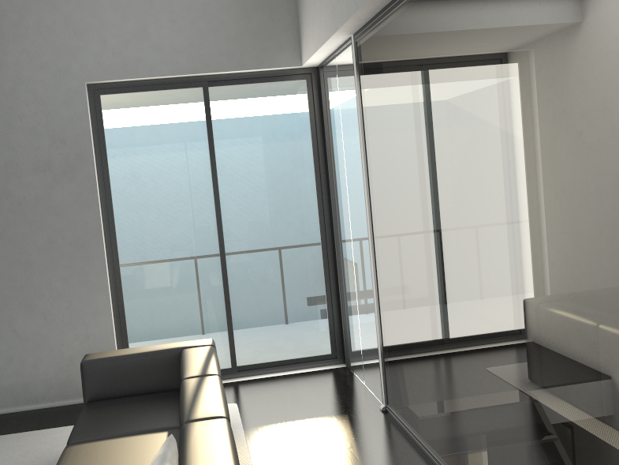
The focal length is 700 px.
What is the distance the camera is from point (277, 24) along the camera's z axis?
19.8ft

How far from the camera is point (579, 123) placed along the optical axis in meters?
2.30

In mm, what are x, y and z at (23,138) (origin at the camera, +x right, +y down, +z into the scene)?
(-2380, -780, 5726)

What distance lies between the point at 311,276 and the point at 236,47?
2.12 m

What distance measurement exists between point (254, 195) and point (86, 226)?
1.47 meters

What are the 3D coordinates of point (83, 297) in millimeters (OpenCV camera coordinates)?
(-1924, 552, 5900)

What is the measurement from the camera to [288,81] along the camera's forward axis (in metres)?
6.22

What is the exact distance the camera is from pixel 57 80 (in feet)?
18.9

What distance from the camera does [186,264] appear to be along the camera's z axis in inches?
242

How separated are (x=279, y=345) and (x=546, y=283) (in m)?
4.00

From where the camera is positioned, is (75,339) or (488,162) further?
(75,339)

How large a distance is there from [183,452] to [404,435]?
211cm

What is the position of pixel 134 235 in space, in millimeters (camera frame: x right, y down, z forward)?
(-1526, 28, 6040)

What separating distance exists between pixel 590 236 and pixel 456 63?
121 cm

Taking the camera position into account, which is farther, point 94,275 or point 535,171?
point 94,275

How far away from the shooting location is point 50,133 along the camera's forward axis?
18.9ft

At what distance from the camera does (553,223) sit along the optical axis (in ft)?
8.30

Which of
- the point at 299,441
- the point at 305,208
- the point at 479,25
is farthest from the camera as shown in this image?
the point at 305,208

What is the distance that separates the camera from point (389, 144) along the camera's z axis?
4360 millimetres

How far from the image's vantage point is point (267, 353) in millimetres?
6348

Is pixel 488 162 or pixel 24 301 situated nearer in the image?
pixel 488 162

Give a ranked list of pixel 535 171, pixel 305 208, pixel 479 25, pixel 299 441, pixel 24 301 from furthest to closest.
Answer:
pixel 305 208 > pixel 24 301 > pixel 299 441 > pixel 479 25 > pixel 535 171

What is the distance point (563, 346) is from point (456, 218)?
100 cm
